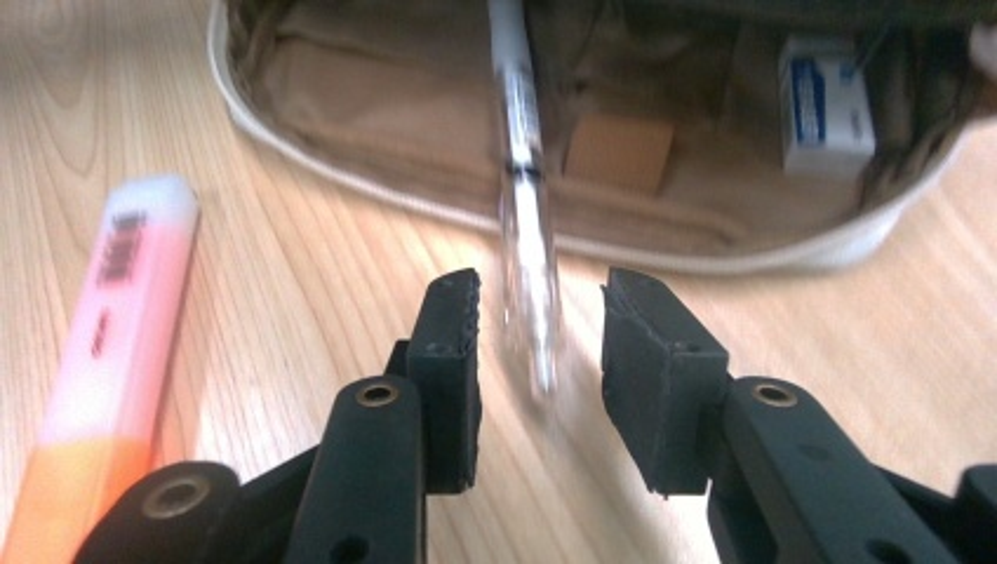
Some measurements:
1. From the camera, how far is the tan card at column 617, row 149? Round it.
14 centimeters.
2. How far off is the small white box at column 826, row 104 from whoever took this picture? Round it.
13 centimeters.
